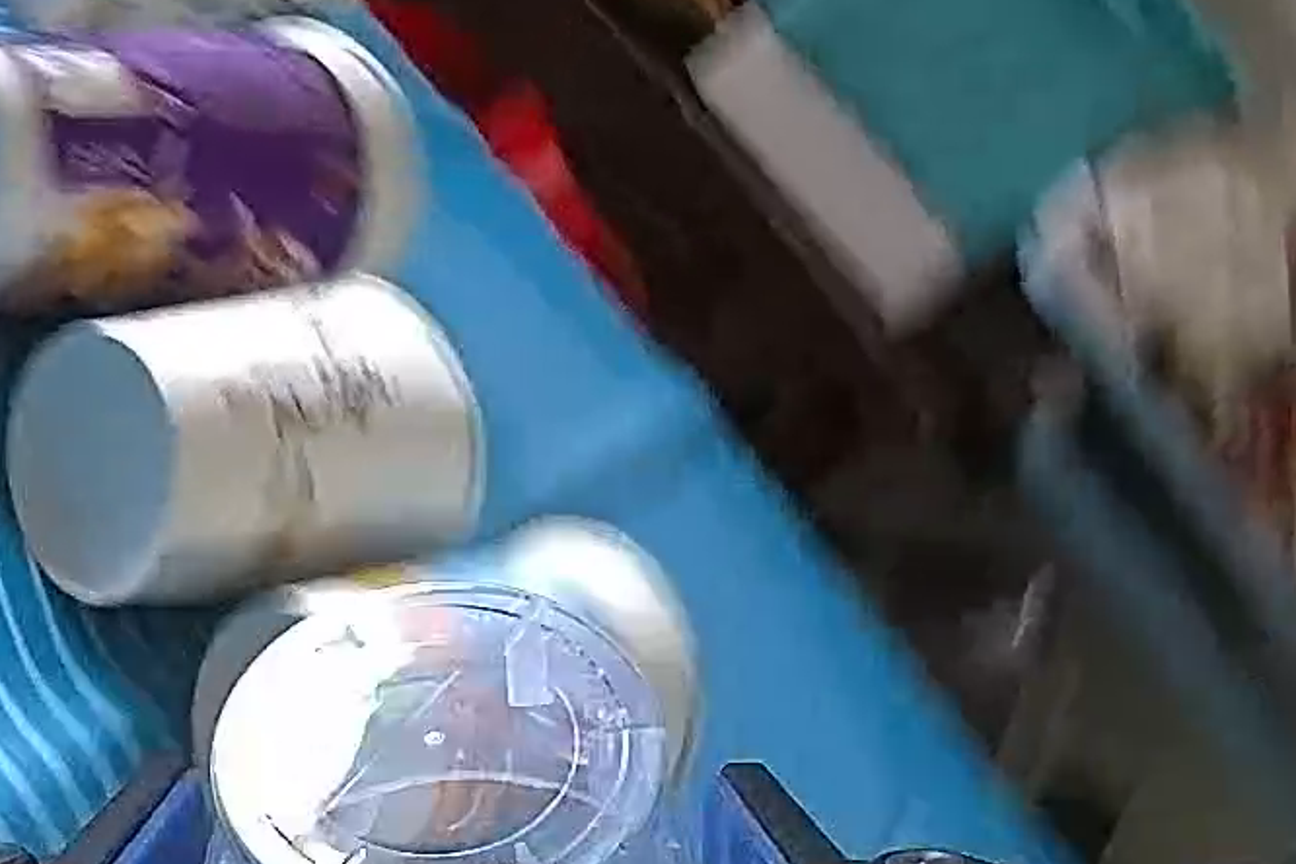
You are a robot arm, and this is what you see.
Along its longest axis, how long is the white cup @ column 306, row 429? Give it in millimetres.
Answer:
Roughly 94 mm at its longest.
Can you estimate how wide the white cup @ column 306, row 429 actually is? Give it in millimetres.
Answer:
Close to 54 mm.
